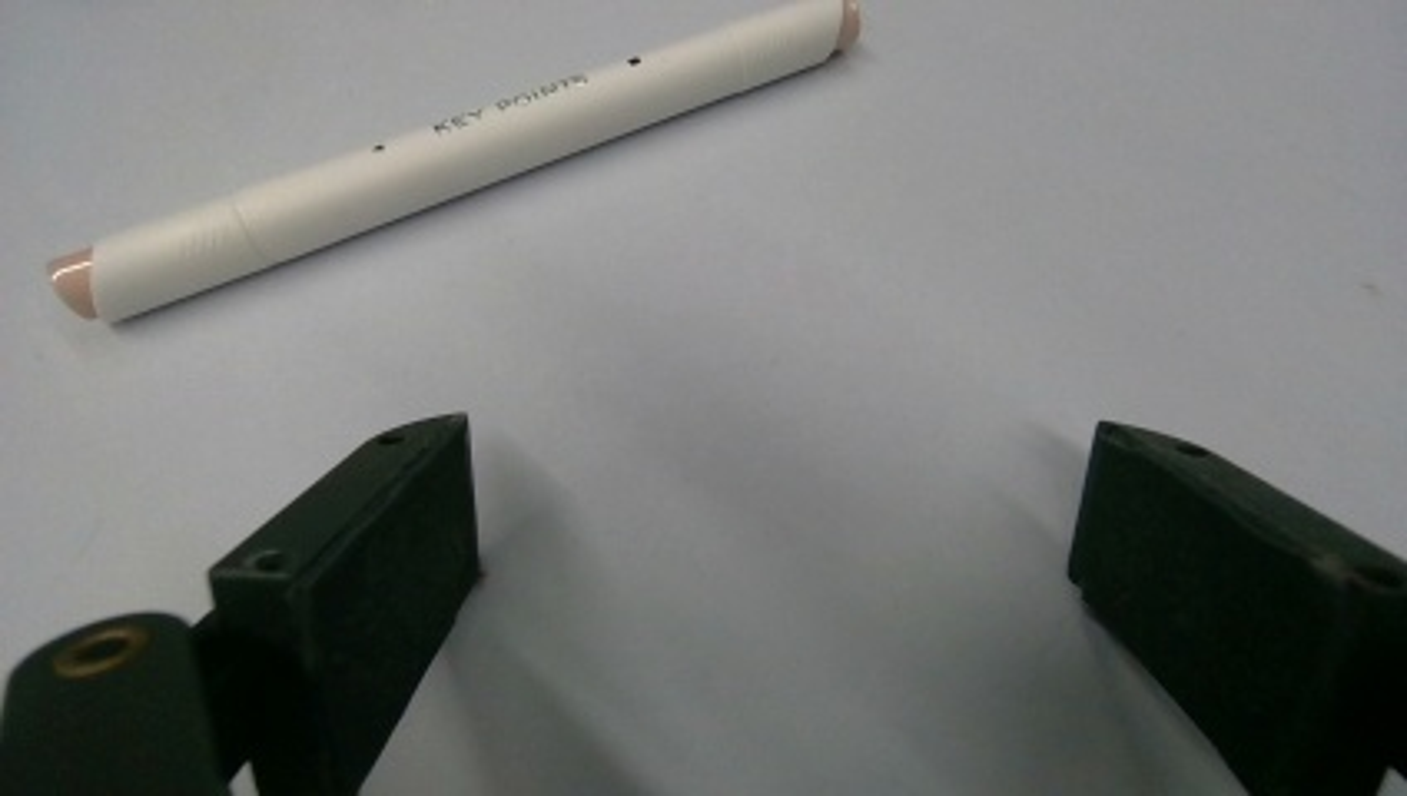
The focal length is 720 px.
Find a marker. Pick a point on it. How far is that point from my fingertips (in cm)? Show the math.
Where the fingertips would meet: pixel (759, 439), depth ≈ 11.2 cm
Marker: pixel (164, 260), depth ≈ 11.4 cm
Forward = object depth − fingertip depth = 11.4 − 11.2 = 0.2 cm
Right of the fingertips ≈ -9.4 cm
Down from the fingertips ≈ -2.8 cm
Straight-line distance = √(forward² + right² + down²) = √(0.2² + (-9.4)² + (-2.8)²) = 9.8 cm
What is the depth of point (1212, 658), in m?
0.07
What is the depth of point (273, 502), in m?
0.10
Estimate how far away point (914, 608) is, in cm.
9.9
